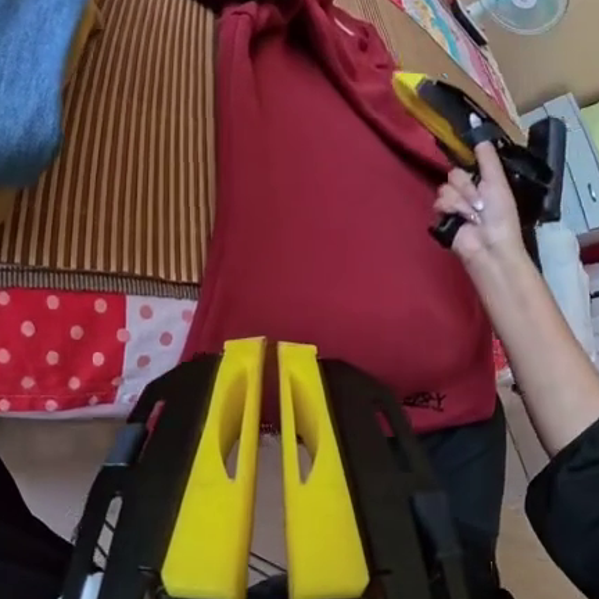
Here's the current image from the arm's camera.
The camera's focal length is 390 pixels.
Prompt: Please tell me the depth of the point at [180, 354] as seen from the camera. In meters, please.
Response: 0.298

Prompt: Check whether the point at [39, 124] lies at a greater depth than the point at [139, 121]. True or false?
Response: false

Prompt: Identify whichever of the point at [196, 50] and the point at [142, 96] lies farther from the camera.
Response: point at [196, 50]

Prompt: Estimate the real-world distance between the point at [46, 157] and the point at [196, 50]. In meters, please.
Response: 0.321

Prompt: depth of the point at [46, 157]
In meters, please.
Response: 0.139

